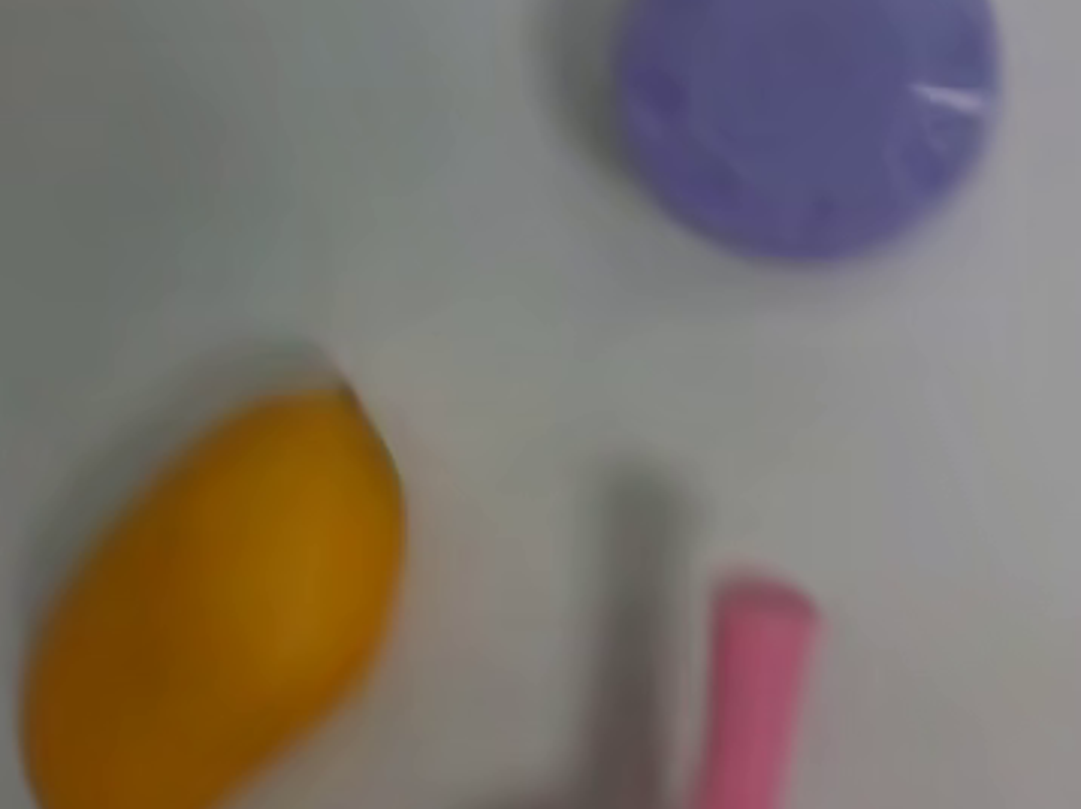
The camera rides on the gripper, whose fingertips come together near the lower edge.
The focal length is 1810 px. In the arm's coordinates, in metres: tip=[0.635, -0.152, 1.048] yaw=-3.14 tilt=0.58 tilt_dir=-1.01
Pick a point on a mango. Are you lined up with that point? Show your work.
Mango: pixel (218, 629)
Spot straight below the gripper: (750, 596)
Offset right in the picture ≈ -0.111 m
Offset up in the picture ≈ -0.007 m
Picture right, in the arm's axes = (cos(yaw), sin(yaw)) = (cos(-3.14), sin(-3.14)) = (-1.000, -0.002)
Picture up, in the arm's axes = (-sin(yaw), cos(yaw)) = (0.002, -1.000)
Move = offset right × picture right + offset up × picture up = -0.111 × (-1.000, -0.002) + (-0.007) × (0.002, -1.000) = (0.111, 0.007) m
New position = tip + move = (0.635, -0.152) + (0.111, 0.007) = (0.746, -0.145) m
Distance to move = √(0.111² + 0.007²) = 0.111 m
Lined up (within 0.02 m)? 0.111 ≥ 0.02, so no
